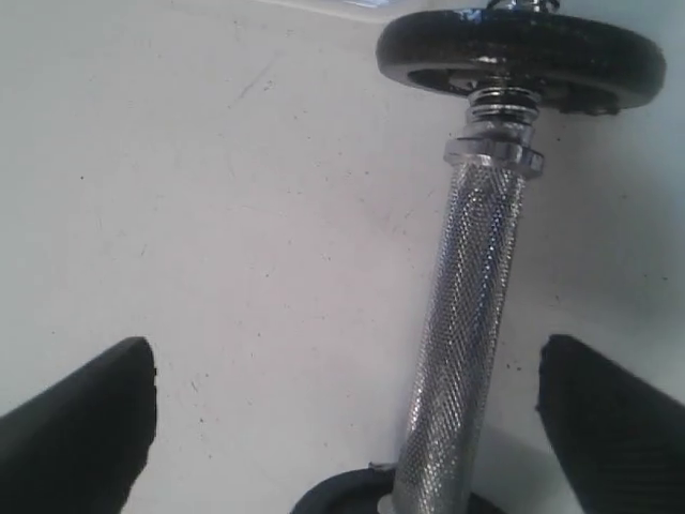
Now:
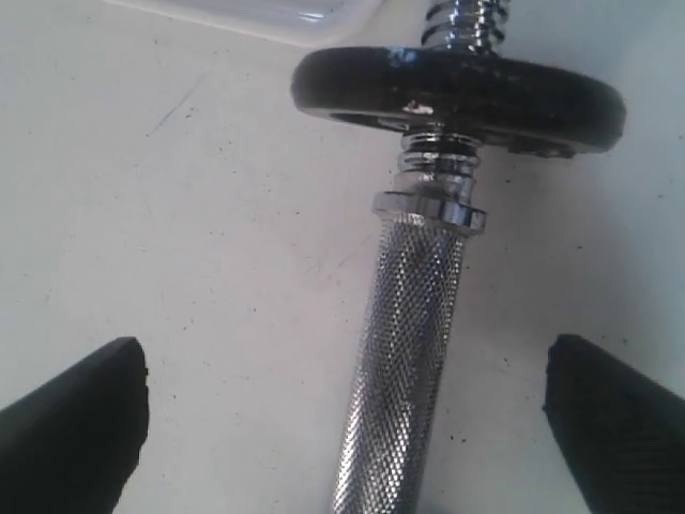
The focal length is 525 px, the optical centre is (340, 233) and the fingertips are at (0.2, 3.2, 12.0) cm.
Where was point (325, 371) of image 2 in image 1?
[394, 310]
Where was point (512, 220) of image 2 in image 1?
[562, 173]
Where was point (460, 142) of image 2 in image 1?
[522, 95]
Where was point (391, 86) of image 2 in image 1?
[472, 40]
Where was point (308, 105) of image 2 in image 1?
[394, 62]
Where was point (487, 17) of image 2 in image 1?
out of view
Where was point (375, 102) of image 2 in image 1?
[457, 53]
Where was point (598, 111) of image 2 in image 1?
[644, 61]
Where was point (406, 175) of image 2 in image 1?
[474, 124]
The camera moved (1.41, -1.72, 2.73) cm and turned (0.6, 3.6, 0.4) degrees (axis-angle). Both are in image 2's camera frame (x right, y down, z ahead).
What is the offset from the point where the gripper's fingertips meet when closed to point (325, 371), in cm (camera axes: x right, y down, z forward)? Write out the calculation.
In image 1: (394, 310)
Lens distortion: small
Corrected for the turn = (394, 310) rotated by (-0.6, -3.6, -0.4) degrees = (361, 315)
Parallax in y = 315 − 371 = -56 px
Pixels from centre = 315 − 233 = 82 px
Depth = (focal length × move down − pixels from centre × move ahead) ÷ parallax = (525 × (-1.72) − 82 × 2.73) ÷ (-56) = (-903 − 223.86) ÷ (-56) = -1126.86 ÷ (-56) = 20.1 cm
Right of the camera = (x − centre x) × depth ÷ focal length = (325 − 340) × 20.1 ÷ 525 = -0.6 cm
Down from the camera = (y − centre y) × depth ÷ focal length = (371 − 233) × 20.1 ÷ 525 = 5.3 cm
Offset = (right, down, depth) − fingertips = (-0.6, 5.3, 20.1) − (0.2, 3.2, 12.0) = (-0.8, 2.1, 8.1) cm
Is that point where the fingertips would close? no
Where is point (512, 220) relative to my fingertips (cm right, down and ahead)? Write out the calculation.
In image 1: (562, 173)
Lens distortion: small
Corrected for the turn = (562, 173) rotated by (-0.6, -3.6, -0.4) degrees = (523, 179)
Parallax in y = 179 − 220 = -41 px
Pixels from centre = 179 − 233 = -54 px
Depth = (focal length × move down − pixels from centre × move ahead) ÷ parallax = (525 × (-1.72) − (-54) × 2.73) ÷ (-41) = (-903 − (-147.42)) ÷ (-41) = -755.58 ÷ (-41) = 18.4 cm
Right of the camera = (x − centre x) × depth ÷ focal length = (512 − 340) × 18.4 ÷ 525 = 6.0 cm
Down from the camera = (y − centre y) × depth ÷ focal length = (220 − 233) × 18.4 ÷ 525 = -0.5 cm
Offset = (right, down, depth) − fingertips = (6.0, -0.5, 18.4) − (0.2, 3.2, 12.0) = (5.8, -3.7, 6.4) cm
Is that point where the fingertips would close? no
